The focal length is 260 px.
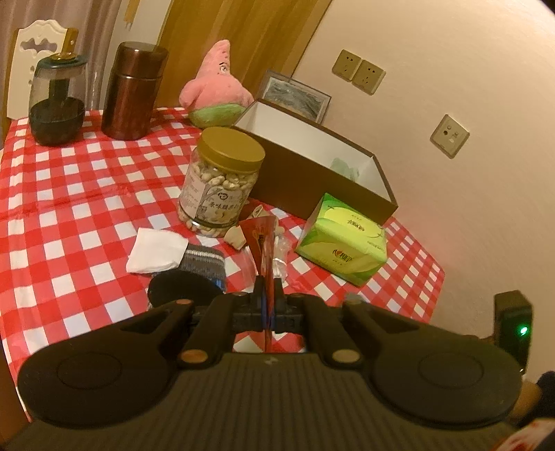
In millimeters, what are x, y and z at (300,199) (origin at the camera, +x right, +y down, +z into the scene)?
(55, -37, 476)

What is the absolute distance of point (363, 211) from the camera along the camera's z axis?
1.533ft

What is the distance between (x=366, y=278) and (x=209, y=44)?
0.667 m

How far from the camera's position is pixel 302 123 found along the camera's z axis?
61.9 cm

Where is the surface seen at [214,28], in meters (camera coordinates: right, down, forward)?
(-0.145, -0.497, 0.530)

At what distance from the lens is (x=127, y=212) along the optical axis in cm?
34.1

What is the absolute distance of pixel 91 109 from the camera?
1084mm

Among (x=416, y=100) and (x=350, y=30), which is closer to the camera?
(x=416, y=100)

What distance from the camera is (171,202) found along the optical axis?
39.8 centimetres

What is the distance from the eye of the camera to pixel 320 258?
1.346 feet

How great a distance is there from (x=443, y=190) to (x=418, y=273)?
0.773 feet

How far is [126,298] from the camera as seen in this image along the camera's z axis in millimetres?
254

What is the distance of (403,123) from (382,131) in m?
0.072

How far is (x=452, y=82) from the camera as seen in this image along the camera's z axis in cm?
48.5

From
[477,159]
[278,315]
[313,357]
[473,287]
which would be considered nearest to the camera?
[313,357]

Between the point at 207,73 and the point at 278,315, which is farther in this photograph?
the point at 207,73

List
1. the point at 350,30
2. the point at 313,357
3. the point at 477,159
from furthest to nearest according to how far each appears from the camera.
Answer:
1. the point at 350,30
2. the point at 477,159
3. the point at 313,357

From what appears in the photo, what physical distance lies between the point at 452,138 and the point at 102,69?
5.023 ft

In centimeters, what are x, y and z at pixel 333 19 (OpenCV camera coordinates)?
(21.2, -67.6, 66.5)

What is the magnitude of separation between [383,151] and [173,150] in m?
0.563

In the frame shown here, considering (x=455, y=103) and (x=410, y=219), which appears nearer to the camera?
(x=455, y=103)

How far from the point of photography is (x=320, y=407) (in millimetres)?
42

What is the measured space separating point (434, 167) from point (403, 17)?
46.6cm
